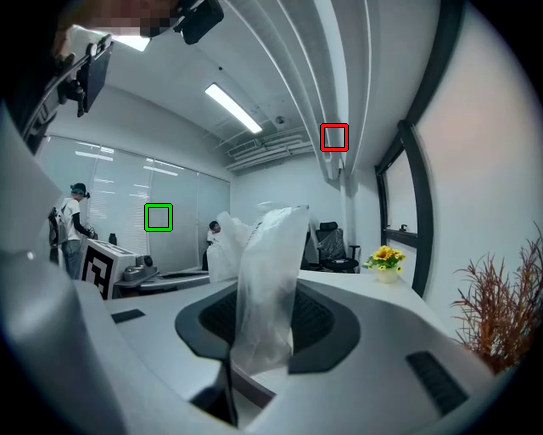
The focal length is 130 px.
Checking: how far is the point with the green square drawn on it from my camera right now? approx. 208 centimetres
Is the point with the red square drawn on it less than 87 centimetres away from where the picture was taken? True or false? false
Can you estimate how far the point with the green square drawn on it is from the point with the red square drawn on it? approx. 321 centimetres
